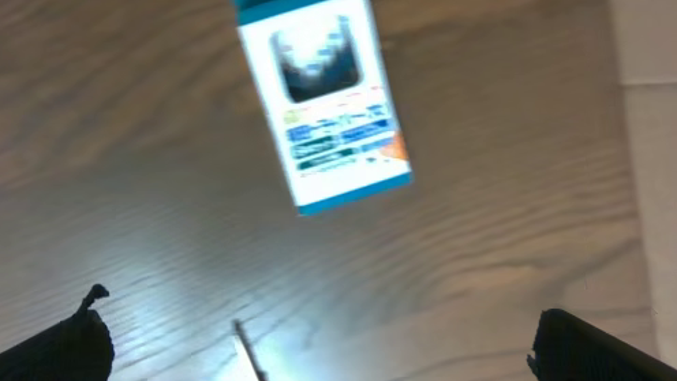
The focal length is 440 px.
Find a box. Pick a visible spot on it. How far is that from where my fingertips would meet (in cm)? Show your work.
Where the fingertips would meet: pixel (317, 346), depth ≈ 9.5 cm
Box: pixel (305, 17), depth ≈ 26.4 cm
Forward = object depth - fingertip depth = 26.4 - 9.5 = 16.9 cm
Right of the fingertips ≈ -0.8 cm
Down from the fingertips ≈ -13.4 cm
Distance = √(forward² + right² + down²) = √(16.9² + (-0.8)² + (-13.4)²) = 21.6 cm
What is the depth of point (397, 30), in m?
0.29
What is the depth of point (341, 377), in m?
0.34
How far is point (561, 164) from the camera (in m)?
0.32
